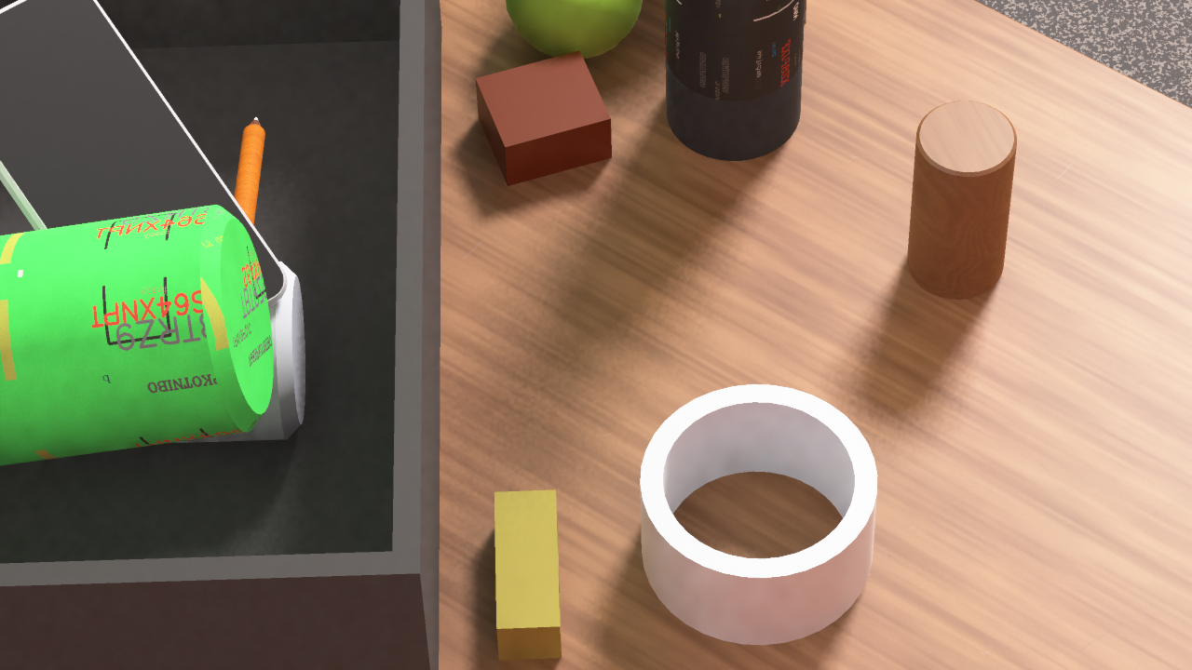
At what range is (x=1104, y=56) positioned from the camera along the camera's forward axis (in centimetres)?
252.0

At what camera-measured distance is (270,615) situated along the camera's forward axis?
1339 millimetres

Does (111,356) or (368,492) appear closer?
(111,356)

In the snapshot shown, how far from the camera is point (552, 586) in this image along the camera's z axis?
4.694 feet

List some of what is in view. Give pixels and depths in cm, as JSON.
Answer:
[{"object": "cylinder", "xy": [961, 199], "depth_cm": 149.0}]

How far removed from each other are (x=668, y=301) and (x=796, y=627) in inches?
7.07

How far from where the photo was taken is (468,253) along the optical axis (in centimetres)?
156.5

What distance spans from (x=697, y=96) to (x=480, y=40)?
125 mm

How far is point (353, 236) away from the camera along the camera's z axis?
1568 mm

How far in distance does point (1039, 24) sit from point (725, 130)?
100.3 cm

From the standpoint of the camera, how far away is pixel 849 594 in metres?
1.440

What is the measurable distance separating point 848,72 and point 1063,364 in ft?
0.609

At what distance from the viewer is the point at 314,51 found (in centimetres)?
163.5

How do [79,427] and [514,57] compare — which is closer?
[79,427]

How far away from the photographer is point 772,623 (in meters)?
1.427

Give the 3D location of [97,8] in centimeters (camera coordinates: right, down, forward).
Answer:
(-20.2, -13.2, 146.5)

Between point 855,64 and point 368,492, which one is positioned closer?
point 368,492

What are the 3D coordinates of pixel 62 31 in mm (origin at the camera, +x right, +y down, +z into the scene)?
(-214, -122, 1456)
